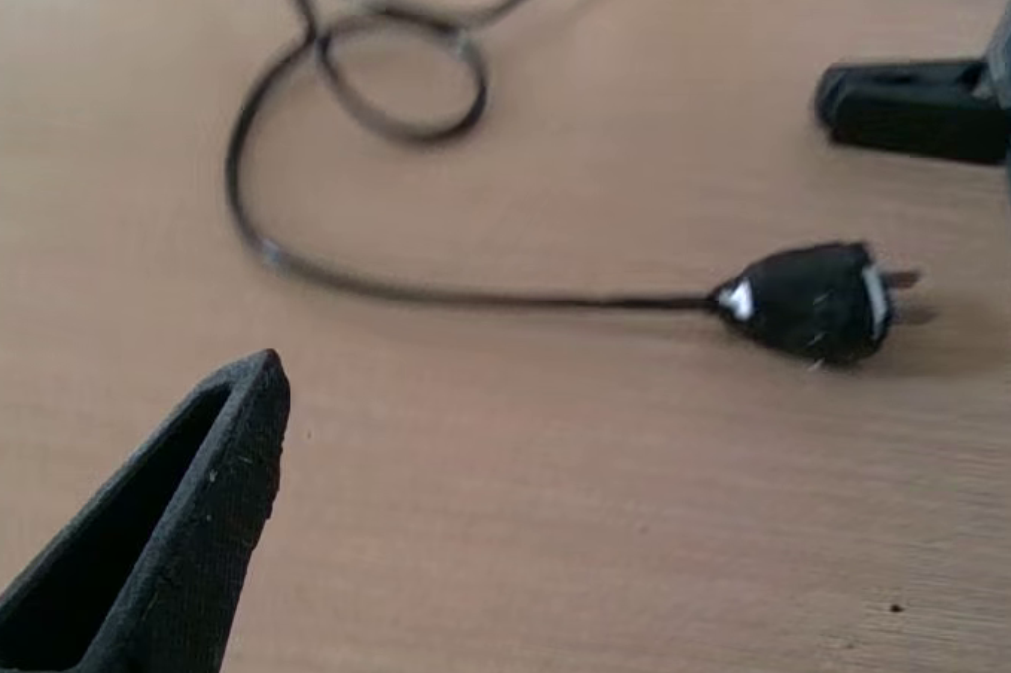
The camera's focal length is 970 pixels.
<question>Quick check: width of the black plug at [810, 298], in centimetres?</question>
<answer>3.8</answer>
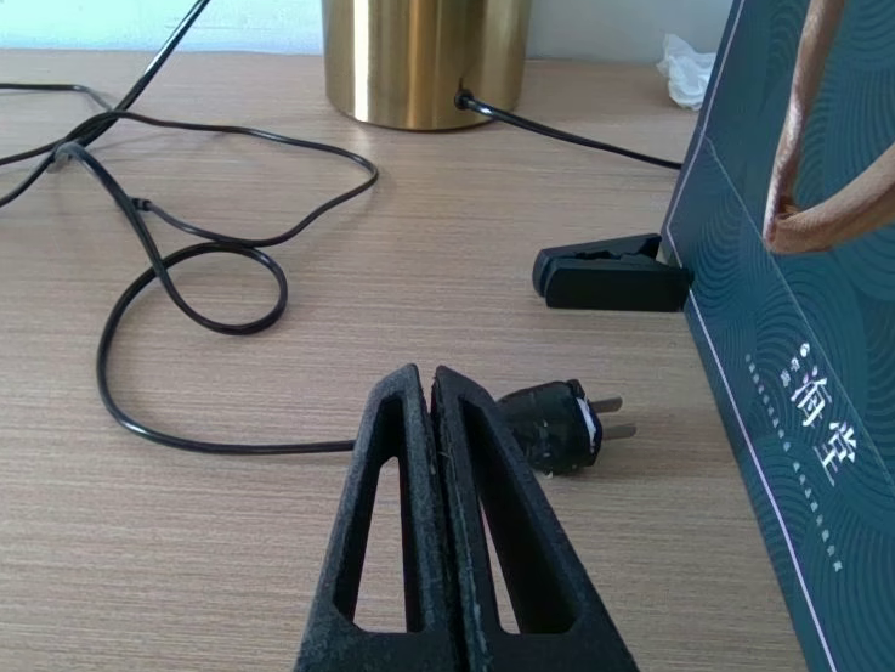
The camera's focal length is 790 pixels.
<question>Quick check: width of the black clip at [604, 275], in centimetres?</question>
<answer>3.0</answer>
